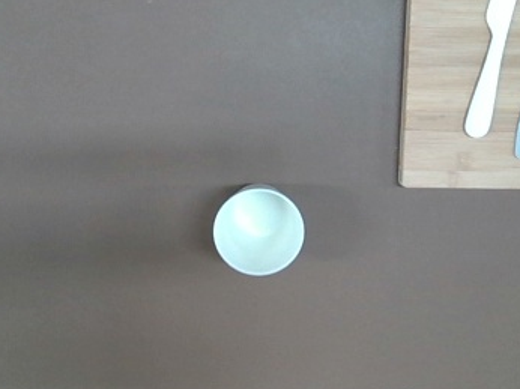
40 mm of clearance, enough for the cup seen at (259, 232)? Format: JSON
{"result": false}
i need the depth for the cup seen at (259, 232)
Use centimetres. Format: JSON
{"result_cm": 56.2}
